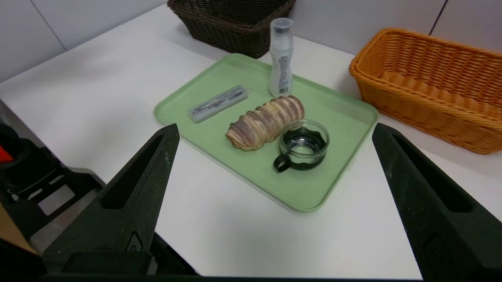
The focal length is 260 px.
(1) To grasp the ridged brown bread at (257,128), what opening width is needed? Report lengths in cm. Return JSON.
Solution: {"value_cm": 6.4}
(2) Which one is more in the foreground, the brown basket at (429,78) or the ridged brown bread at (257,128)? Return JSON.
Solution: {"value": "ridged brown bread"}
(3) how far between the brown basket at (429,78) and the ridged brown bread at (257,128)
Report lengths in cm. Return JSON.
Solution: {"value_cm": 37.9}
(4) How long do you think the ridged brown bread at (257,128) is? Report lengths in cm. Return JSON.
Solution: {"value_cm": 14.5}
